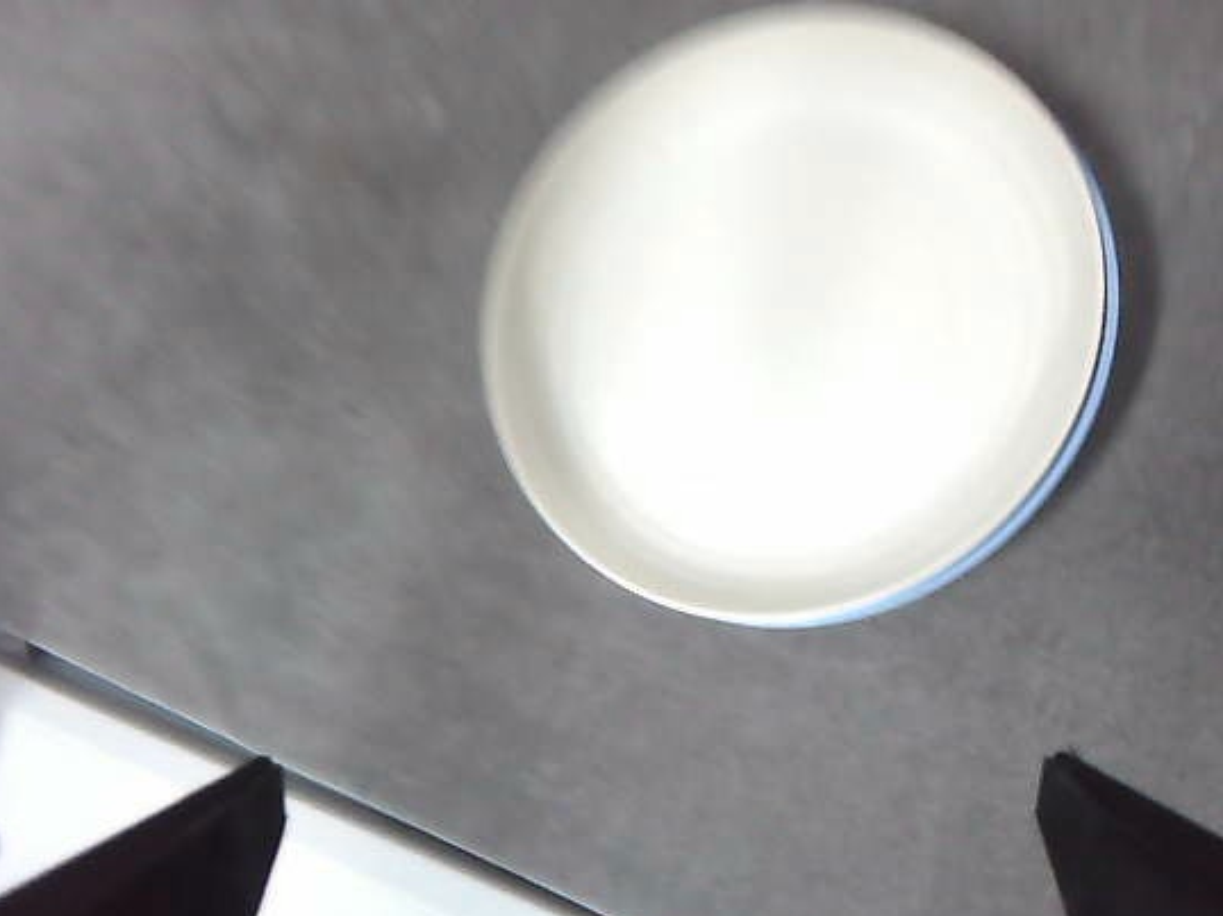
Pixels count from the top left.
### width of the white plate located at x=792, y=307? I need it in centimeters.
approximately 21.1 centimetres

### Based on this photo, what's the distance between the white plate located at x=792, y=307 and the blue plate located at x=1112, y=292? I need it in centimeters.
approximately 10.2 centimetres

